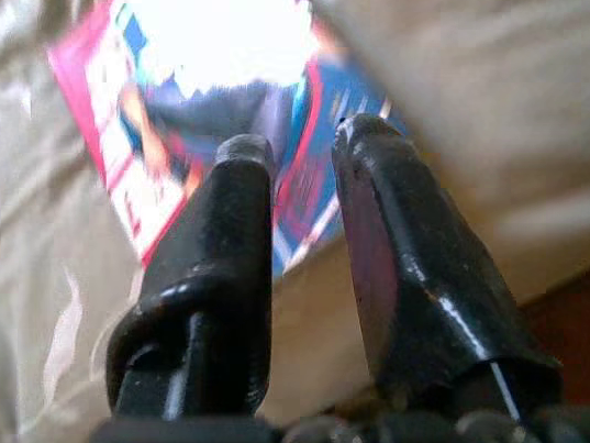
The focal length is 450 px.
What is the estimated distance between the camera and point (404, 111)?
19.8 centimetres

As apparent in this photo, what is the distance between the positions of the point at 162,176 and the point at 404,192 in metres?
0.191

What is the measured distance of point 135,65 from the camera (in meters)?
0.252

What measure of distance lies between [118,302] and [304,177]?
0.409ft

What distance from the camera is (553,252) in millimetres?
188

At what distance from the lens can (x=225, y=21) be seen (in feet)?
0.766

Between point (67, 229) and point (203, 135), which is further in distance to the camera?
point (67, 229)

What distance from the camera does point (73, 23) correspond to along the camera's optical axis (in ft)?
0.913

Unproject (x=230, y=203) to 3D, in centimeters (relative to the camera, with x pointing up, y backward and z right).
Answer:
(0.3, -6.8, -1.0)

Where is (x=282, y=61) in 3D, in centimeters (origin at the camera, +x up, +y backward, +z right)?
(8.1, -21.9, -0.6)

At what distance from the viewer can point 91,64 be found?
0.266 meters

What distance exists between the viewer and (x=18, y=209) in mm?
274

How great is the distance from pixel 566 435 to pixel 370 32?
0.193 m

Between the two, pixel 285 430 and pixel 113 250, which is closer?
pixel 285 430

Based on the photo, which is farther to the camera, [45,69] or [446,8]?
[45,69]

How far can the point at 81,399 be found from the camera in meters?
0.242

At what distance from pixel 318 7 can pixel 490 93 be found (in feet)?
0.315

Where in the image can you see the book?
[212, 53]
